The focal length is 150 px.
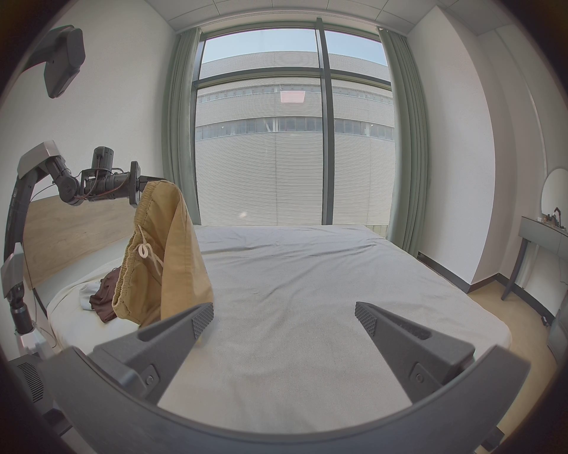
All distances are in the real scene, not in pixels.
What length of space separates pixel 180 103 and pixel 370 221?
2.344m

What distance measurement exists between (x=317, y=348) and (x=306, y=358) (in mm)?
39

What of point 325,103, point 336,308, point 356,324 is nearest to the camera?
point 356,324

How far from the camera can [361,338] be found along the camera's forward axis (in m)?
0.322

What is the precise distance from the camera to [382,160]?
1.351 meters

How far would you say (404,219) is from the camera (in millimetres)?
1328

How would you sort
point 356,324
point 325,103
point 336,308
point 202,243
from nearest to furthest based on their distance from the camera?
point 356,324
point 336,308
point 202,243
point 325,103

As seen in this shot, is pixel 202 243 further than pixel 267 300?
Yes

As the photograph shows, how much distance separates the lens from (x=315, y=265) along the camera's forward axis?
72.6 centimetres

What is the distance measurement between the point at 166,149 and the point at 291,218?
60.89 inches

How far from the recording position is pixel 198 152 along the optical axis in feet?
4.735

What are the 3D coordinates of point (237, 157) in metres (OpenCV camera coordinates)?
(-0.480, -0.718, 1.463)

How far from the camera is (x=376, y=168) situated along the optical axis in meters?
1.378

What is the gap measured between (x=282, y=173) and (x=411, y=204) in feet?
4.507

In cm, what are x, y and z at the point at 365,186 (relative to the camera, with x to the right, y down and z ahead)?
(84.0, -41.6, 142.9)

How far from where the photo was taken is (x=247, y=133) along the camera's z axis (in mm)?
1403

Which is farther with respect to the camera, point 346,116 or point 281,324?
point 346,116

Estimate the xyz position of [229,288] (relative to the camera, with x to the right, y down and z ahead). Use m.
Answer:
(-0.213, 0.241, 0.564)

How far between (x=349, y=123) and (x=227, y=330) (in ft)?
5.923

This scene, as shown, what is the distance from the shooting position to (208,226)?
4.850ft

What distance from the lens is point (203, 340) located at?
333mm

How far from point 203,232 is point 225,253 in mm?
586

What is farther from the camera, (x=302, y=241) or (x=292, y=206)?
(x=292, y=206)
